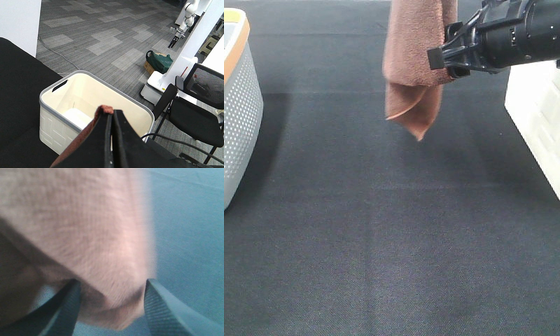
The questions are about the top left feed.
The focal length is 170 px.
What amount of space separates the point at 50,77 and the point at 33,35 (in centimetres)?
67.0

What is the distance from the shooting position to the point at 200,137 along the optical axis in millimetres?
1412

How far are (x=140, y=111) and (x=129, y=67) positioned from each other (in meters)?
2.218

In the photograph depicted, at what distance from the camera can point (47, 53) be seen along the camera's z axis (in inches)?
95.60

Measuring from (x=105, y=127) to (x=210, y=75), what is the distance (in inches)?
68.73

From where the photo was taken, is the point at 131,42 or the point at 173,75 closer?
the point at 173,75

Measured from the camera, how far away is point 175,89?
1.440 meters

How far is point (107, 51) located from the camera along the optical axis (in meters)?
3.037

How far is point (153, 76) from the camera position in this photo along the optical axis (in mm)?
2320

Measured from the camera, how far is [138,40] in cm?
389.0

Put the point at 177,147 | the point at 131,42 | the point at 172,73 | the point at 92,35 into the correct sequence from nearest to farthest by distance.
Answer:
the point at 177,147, the point at 172,73, the point at 92,35, the point at 131,42

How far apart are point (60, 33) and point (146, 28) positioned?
2601mm

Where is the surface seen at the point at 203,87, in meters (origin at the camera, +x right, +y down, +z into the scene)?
(0.850, 0.028, 1.650)

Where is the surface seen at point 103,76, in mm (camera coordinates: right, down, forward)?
(-119, -110, 2447)

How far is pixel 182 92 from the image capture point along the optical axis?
6.577ft

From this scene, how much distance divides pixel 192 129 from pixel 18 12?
60.78 inches

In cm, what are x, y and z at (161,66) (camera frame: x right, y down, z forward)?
(73.5, -26.0, 261.0)

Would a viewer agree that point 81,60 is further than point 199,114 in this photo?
Yes

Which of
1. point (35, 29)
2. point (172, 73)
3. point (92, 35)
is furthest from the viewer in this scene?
point (92, 35)

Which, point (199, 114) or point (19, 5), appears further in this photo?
point (199, 114)

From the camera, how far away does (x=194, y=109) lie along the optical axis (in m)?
1.675

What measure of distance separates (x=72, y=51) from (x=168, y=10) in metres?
5.879

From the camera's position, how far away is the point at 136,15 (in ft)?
17.779
